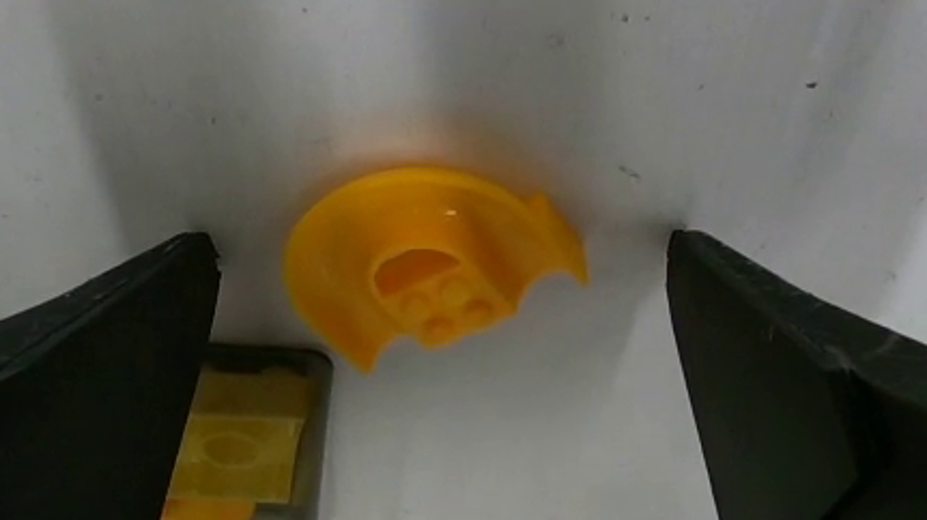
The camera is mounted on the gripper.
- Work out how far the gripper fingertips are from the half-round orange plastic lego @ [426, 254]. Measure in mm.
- 6 millimetres
